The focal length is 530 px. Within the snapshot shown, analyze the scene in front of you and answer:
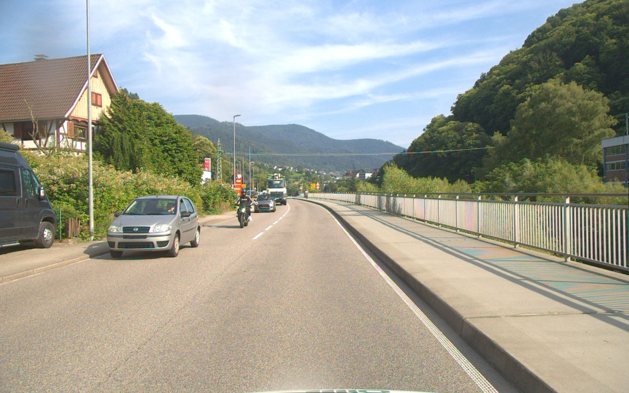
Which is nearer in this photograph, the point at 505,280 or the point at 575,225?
the point at 505,280

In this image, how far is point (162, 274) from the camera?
10.0 m

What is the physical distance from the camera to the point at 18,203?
12.5m

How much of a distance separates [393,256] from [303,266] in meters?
1.90

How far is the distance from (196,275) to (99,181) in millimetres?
8800

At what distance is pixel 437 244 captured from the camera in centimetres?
1308

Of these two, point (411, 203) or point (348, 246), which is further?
point (411, 203)

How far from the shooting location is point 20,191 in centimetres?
1260

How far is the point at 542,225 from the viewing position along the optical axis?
1079cm

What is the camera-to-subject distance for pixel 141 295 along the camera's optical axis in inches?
313

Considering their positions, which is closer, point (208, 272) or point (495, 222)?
point (208, 272)

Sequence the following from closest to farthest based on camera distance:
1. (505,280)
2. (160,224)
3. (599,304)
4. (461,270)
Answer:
(599,304) < (505,280) < (461,270) < (160,224)

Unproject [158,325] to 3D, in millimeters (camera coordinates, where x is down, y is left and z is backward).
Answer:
(1452, 1858, -6087)

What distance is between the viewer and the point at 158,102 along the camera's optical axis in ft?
143

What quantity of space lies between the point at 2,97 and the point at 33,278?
35.4 m

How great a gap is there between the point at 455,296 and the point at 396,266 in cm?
374

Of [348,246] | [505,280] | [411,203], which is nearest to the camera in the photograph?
[505,280]

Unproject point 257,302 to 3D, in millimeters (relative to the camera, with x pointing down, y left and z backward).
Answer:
(1469, 875, -7474)

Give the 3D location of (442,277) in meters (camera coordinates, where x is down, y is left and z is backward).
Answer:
(1.26, -1.92, -8.30)

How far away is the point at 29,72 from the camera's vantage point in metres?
40.6

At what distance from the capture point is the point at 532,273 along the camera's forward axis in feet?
27.8

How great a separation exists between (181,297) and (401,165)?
2278cm

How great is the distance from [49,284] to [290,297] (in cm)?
443
